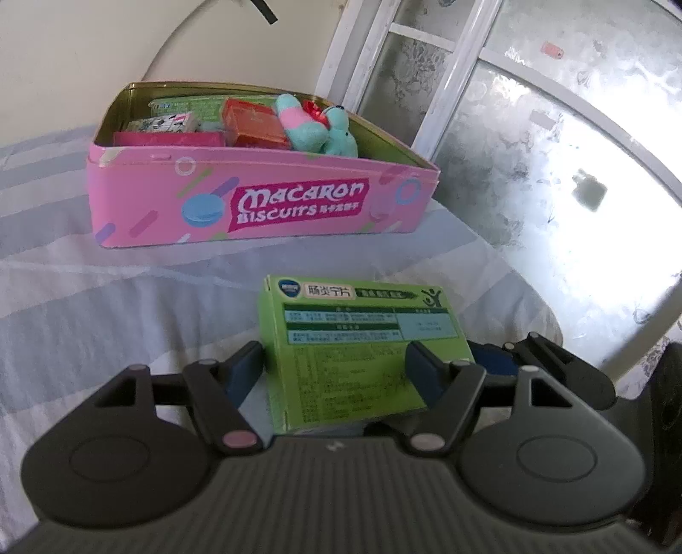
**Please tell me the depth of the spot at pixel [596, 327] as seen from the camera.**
Close to 37.8 cm.

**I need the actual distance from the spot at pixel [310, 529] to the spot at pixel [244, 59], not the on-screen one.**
About 62.2 cm.

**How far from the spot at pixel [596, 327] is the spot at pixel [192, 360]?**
It comes to 54.5 cm.

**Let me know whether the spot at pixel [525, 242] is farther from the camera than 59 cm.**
no

